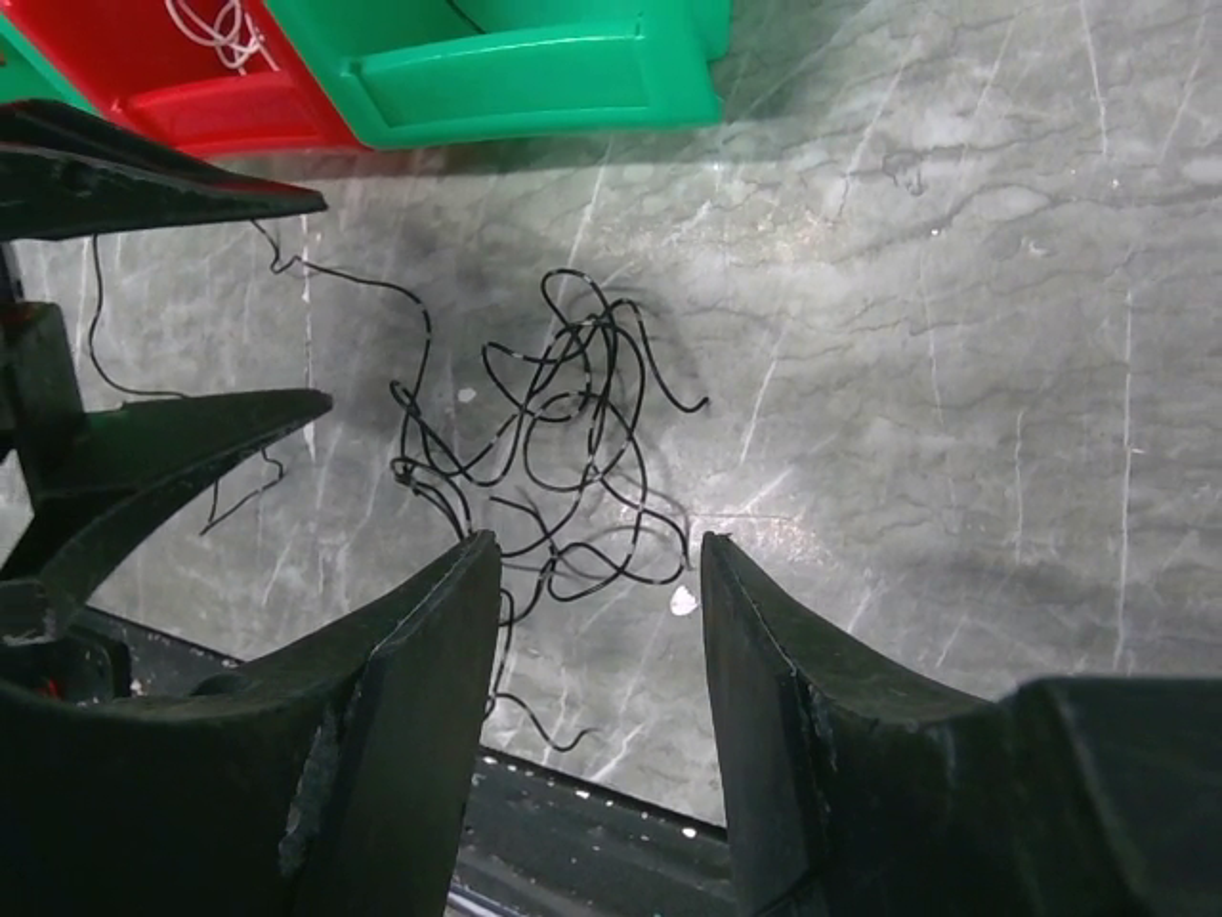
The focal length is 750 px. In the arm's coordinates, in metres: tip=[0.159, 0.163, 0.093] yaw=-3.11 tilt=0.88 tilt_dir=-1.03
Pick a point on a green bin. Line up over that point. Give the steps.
Green bin: pixel (417, 71)
Spot straight below the gripper: (758, 484)
Error right in the picture ≈ -0.085 m
Error up in the picture ≈ 0.116 m
Picture right, in the arm's axes = (cos(yaw), sin(yaw)) = (cos(-3.11), sin(-3.11)) = (-1.000, -0.032)
Picture up, in the arm's axes = (-sin(yaw), cos(yaw)) = (0.032, -1.000)
Move = error right × picture right + error up × picture up = -0.085 × (-1.000, -0.032) + 0.116 × (0.032, -1.000) = (0.089, -0.113) m
Target = tip + move = (0.159, 0.163) + (0.089, -0.113) = (0.248, 0.050) m
Distance to move = √(0.089² + (-0.113)²) = 0.144 m
Lined up before the move (within 0.02 m)? 0.144 ≥ 0.02, so no
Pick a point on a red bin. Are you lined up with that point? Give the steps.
Red bin: pixel (159, 85)
Spot straight below the gripper: (758, 484)
Error right in the picture ≈ -0.228 m
Error up in the picture ≈ 0.139 m
Picture right, in the arm's axes = (cos(yaw), sin(yaw)) = (cos(-3.11), sin(-3.11)) = (-1.000, -0.032)
Picture up, in the arm's axes = (-sin(yaw), cos(yaw)) = (0.032, -1.000)
Move = error right × picture right + error up × picture up = -0.228 × (-1.000, -0.032) + 0.139 × (0.032, -1.000) = (0.232, -0.132) m
Target = tip + move = (0.159, 0.163) + (0.232, -0.132) = (0.391, 0.031) m
Distance to move = √(0.232² + (-0.132)²) = 0.267 m
Lined up (within 0.02 m)? 0.267 ≥ 0.02, so no
